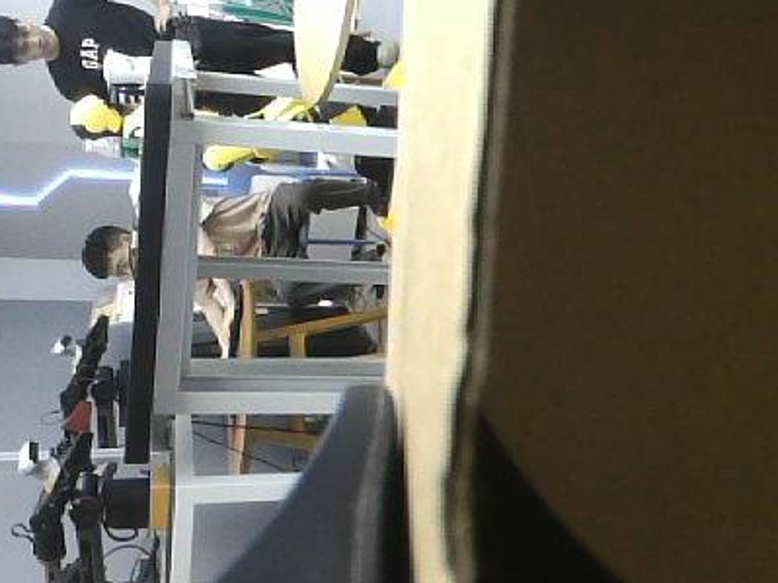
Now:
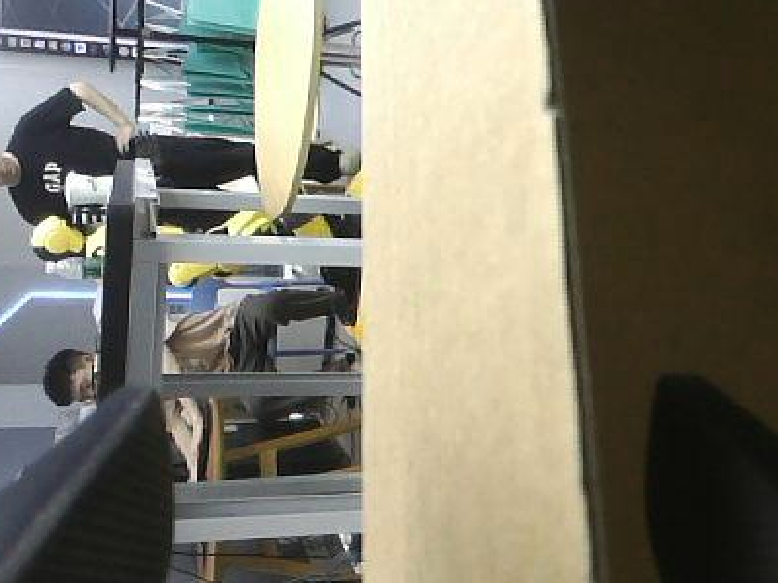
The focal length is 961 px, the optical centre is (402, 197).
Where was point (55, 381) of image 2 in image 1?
[93, 257]
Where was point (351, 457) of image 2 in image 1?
[378, 343]
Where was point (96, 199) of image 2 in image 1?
[134, 79]
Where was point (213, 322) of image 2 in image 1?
[247, 207]
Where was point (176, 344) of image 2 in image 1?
[211, 226]
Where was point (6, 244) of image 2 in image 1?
[46, 122]
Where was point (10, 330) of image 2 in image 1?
[50, 206]
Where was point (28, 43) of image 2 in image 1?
out of view
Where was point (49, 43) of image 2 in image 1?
out of view
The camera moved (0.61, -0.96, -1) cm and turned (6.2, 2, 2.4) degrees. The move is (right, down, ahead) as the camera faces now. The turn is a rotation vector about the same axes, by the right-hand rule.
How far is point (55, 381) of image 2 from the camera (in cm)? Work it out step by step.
Same point in image 1: (93, 257)
Lens distortion: small
Corrected for the turn = (93, 257) rotated by (-6.2, -2, -2.4) degrees = (56, 378)
Disparity in y = 378 - 381 = -3 px, too small to triangulate
Estimated depth ≈ 345.3 cm
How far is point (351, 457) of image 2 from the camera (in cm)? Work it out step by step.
Same point in image 1: (378, 343)
Lens distortion: small
Corrected for the turn = (378, 343) rotated by (-6.2, -2, -2.4) degrees = (352, 453)
Disparity in y = 453 - 457 = -4 px, too small to triangulate
Estimated depth ≈ 387.6 cm
